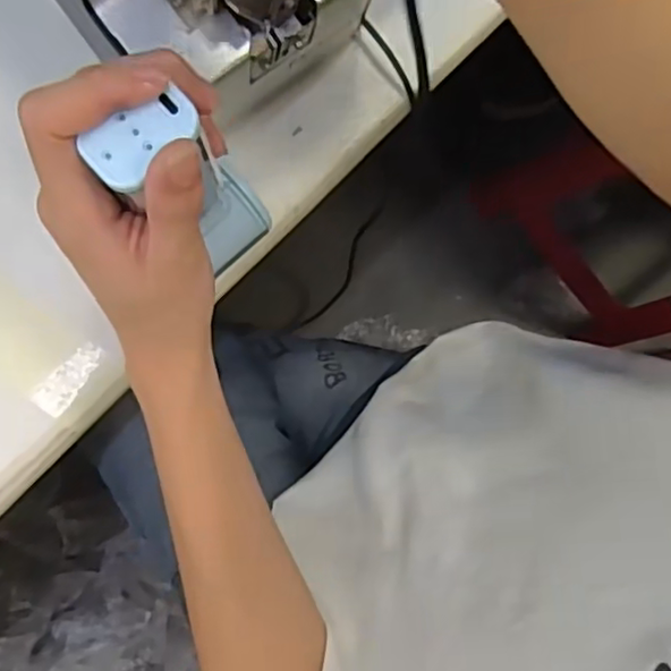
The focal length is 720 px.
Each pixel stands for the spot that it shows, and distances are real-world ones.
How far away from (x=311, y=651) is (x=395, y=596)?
0.07 metres

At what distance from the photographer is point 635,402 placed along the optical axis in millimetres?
354

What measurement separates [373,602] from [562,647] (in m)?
0.14

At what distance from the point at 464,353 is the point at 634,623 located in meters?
0.27

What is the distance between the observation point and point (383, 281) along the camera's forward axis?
1119 mm

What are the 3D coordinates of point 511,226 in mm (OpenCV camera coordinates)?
(279, -170, 1155)

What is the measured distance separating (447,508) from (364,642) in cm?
9.4

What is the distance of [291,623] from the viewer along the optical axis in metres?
0.37

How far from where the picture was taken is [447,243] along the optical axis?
121.7cm

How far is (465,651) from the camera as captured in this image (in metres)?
0.34

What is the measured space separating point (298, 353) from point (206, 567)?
0.26m

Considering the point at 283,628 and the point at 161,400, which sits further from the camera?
the point at 283,628

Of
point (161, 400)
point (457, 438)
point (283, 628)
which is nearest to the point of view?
point (161, 400)

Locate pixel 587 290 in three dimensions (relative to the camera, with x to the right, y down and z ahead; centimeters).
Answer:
(38.4, -6.5, 110.7)

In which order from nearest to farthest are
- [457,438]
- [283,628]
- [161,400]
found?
1. [161,400]
2. [283,628]
3. [457,438]

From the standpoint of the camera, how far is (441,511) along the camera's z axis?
0.44 m

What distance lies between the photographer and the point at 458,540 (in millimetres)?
410

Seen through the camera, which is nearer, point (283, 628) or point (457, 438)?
point (283, 628)

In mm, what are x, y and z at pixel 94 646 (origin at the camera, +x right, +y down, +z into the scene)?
(-361, 467, 1039)

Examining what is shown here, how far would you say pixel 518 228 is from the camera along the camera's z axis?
45.13 inches

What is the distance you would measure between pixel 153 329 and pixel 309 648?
193 mm

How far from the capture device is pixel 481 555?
38.8 centimetres
